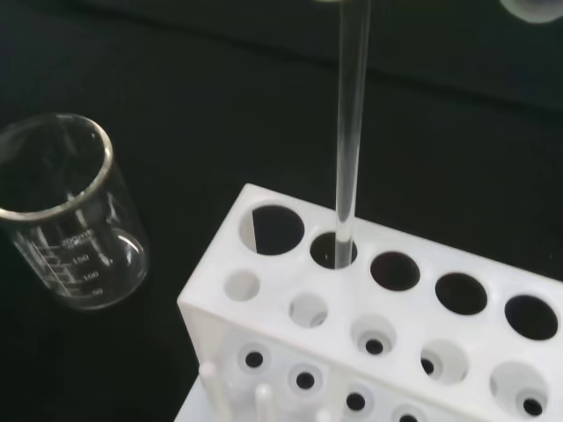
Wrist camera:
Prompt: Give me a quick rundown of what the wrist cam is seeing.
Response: A white rack with rows of round holes fills the lower right, and a clear glass tube or rod stands upright at one of its holes. An empty-looking glass beaker with printed graduations sits to the left. Everything is against a dark background.

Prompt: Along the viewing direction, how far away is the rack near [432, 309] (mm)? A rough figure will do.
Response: 223

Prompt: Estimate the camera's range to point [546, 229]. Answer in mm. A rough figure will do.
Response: 353

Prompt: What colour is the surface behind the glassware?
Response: Black or very dark

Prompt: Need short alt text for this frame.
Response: A clear glass tube held upright at a hole in a plastic rack, with a graduated beaker nearby.

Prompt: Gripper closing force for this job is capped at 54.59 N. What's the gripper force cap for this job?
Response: The gripper closing force is capped at 54.59 N.

